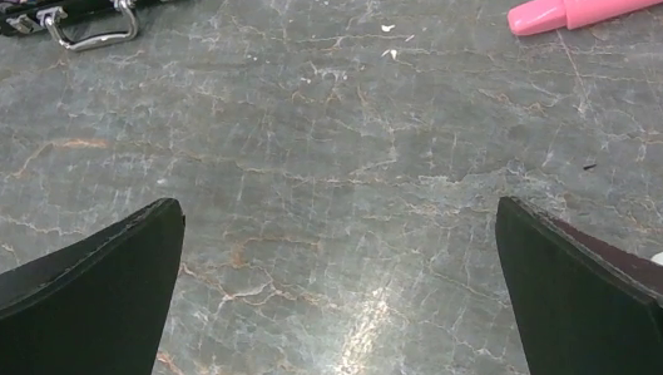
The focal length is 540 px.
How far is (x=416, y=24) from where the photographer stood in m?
0.415

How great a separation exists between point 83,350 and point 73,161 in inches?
18.10

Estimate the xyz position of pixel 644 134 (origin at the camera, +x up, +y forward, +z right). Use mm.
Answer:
(33, 331, 196)

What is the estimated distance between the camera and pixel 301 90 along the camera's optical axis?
17.14 inches

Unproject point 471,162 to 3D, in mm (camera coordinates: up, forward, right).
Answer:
(17, 367, 96)

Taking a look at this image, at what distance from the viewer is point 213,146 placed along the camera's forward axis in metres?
0.452

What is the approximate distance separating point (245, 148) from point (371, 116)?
108 millimetres

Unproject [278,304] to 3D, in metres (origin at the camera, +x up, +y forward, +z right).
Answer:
(-0.081, 0.388, -0.037)

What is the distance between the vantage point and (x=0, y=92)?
22.84 inches

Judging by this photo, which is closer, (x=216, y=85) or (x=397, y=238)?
(x=397, y=238)

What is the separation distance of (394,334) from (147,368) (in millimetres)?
245

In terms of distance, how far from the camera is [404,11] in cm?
42.3

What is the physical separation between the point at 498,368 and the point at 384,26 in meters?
0.262

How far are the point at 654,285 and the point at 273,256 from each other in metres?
0.331

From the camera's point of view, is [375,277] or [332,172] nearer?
[375,277]

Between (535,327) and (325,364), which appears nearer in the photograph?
(535,327)

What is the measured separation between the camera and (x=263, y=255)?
0.404 m

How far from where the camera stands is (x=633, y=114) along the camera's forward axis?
33.7cm

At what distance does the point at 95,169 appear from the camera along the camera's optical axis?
1.618 ft

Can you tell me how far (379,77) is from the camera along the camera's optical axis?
0.413 meters

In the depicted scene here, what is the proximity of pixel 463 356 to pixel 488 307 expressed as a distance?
0.108 feet

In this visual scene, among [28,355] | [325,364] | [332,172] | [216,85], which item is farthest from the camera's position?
[216,85]

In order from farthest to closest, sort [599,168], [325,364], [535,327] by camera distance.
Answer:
[325,364] > [599,168] > [535,327]
